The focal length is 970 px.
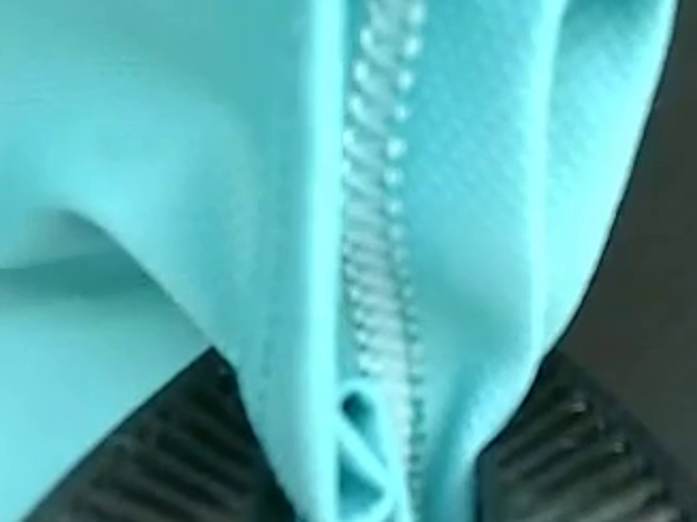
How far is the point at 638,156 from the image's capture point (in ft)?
0.563

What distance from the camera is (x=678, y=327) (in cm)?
17.6

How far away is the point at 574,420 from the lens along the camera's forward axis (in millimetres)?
103

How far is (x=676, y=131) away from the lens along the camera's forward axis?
0.171 m

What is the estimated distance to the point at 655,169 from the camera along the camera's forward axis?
17.2 centimetres

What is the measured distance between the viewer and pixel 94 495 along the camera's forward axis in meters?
0.097

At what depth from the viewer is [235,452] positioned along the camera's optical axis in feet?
0.336

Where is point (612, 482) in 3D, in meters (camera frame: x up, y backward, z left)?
(-0.021, -0.095, -0.026)

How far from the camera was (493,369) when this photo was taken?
0.103 metres

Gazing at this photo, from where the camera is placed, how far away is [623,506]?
0.305 feet
